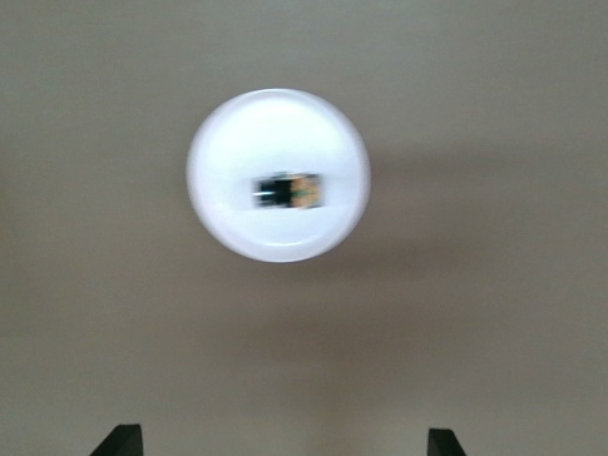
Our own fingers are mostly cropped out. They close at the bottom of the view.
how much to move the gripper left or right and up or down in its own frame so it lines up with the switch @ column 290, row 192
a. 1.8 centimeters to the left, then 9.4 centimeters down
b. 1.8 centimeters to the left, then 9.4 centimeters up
b

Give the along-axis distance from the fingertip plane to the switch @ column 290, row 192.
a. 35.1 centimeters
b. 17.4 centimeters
a

